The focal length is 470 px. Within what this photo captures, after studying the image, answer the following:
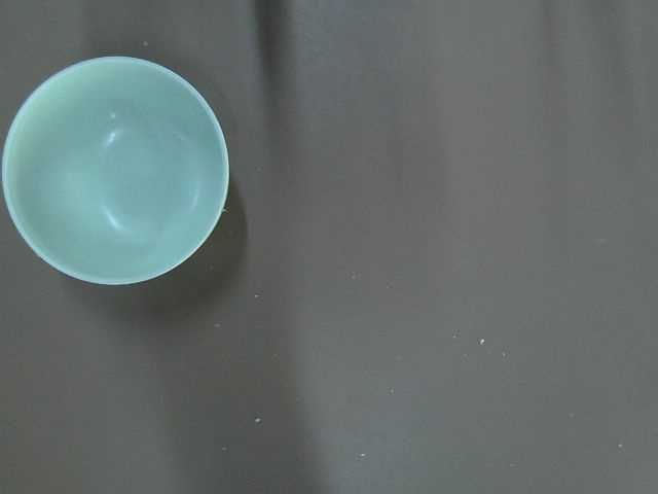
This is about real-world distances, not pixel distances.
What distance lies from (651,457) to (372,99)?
322mm

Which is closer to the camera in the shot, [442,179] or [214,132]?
[214,132]

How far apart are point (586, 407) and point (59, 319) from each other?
0.378 meters

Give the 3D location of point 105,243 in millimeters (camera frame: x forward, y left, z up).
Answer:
(319, 151, 1)

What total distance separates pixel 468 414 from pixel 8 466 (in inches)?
12.87

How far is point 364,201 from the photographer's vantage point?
1.101ft

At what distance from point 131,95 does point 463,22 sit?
0.766 ft

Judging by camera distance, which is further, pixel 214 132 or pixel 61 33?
pixel 61 33

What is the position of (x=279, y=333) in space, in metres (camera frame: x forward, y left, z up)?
(0.335, 0.035, -0.063)

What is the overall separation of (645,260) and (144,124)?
363 millimetres

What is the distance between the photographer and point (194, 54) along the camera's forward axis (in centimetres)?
33.7

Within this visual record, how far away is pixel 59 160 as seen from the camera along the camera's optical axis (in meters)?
0.311

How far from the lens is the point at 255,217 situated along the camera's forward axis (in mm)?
336

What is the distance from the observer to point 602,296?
1.100 ft

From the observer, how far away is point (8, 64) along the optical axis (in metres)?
0.336

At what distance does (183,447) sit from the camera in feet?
1.096

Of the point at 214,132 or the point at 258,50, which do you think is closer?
the point at 214,132

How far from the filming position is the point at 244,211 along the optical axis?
1.102ft

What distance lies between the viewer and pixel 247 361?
1.098ft

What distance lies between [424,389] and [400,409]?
0.071 feet

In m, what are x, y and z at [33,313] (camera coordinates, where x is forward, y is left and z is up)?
(0.334, 0.209, -0.048)
